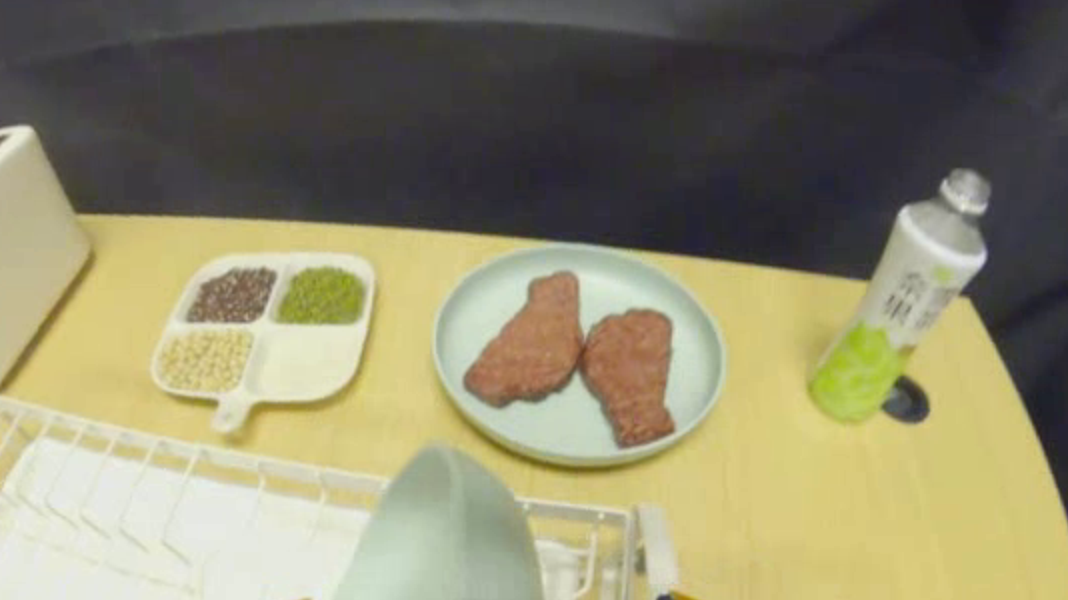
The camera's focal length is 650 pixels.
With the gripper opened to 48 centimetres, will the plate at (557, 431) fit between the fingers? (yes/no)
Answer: yes
